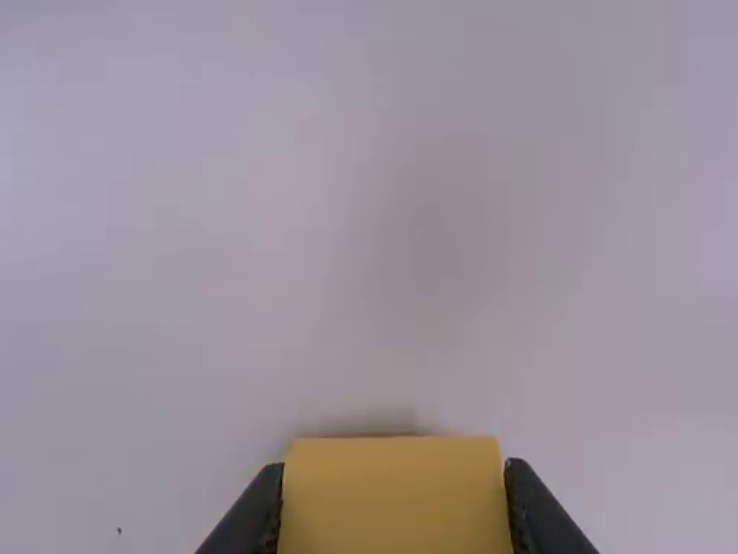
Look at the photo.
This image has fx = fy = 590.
Relative to the yellow block near column 392, row 499, the spot at pixel column 273, row 45 is further back by 4.4 inches.
The camera depth at the spot at pixel column 615, row 407 is 8.1 inches.
Along the camera's viewing axis, the spot at pixel column 118, row 94 is 7.8 inches out.
The camera is separated from the spot at pixel column 576, row 477 by 8.3 inches.
